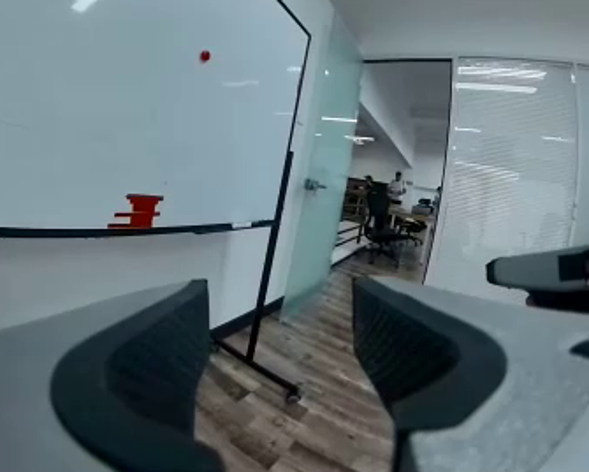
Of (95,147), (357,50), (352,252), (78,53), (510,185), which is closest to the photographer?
(78,53)

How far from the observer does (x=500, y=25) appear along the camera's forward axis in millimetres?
1517

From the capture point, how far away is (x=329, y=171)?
2.069 m

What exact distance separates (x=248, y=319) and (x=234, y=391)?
592 millimetres

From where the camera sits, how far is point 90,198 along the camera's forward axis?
0.487m

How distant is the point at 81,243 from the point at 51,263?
0.382ft

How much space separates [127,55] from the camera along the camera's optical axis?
42.4cm

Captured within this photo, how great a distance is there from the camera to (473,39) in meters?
1.670

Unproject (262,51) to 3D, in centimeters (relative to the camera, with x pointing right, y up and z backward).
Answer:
(-11.2, 64.0, -77.4)

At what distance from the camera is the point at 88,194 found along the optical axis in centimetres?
48.1

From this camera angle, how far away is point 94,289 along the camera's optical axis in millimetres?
844

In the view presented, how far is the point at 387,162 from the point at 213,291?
3.439 metres

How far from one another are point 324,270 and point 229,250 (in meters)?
1.258

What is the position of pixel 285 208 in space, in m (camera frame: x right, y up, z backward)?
(-0.061, 0.186, -1.840)

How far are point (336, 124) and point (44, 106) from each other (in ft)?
6.508

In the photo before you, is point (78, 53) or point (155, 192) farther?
point (155, 192)

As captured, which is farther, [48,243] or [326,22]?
[326,22]

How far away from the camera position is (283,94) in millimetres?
957

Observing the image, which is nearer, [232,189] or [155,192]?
[155,192]

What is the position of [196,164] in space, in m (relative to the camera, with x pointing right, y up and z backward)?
(-0.283, 0.194, -0.708)

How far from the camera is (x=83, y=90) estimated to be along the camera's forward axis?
0.383 metres

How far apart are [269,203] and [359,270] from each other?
8.582 ft

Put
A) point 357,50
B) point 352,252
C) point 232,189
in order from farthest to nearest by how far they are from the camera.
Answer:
1. point 352,252
2. point 357,50
3. point 232,189
